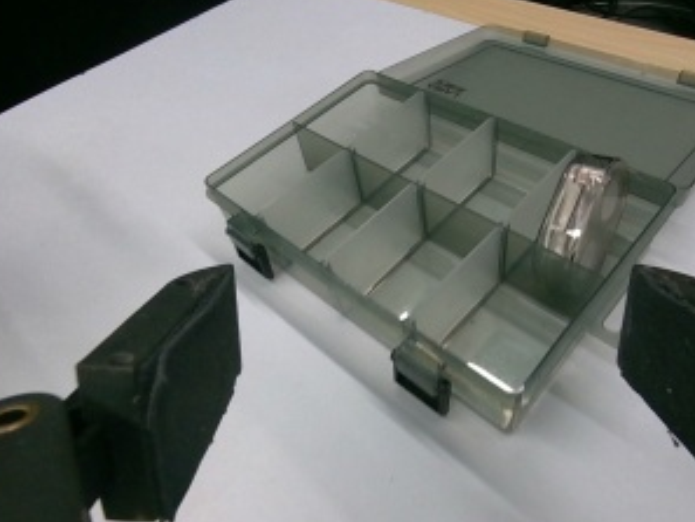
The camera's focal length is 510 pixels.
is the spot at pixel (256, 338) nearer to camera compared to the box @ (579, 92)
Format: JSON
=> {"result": true}
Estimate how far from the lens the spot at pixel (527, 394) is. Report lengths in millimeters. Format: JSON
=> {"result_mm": 172}
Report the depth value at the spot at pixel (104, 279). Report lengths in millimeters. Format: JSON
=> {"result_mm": 301}
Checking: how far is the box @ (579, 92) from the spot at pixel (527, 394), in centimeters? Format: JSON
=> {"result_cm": 23.5}
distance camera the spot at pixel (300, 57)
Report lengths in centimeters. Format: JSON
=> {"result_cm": 43.0}
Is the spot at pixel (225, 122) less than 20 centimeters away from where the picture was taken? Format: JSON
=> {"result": false}
